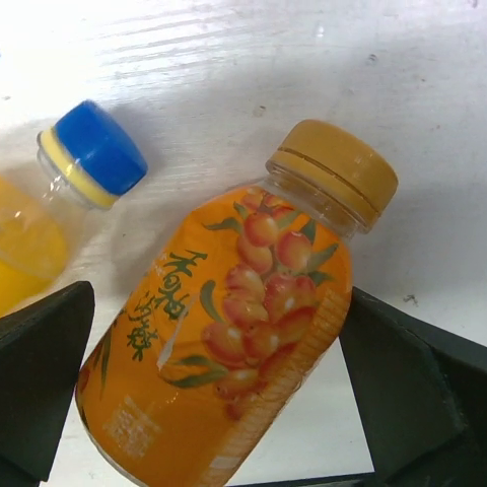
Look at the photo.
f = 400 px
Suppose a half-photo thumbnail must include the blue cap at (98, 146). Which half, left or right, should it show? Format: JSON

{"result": "left"}

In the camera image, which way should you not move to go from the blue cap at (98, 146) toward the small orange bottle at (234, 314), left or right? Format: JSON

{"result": "left"}

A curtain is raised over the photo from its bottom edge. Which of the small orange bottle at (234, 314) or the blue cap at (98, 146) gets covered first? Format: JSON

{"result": "the small orange bottle"}

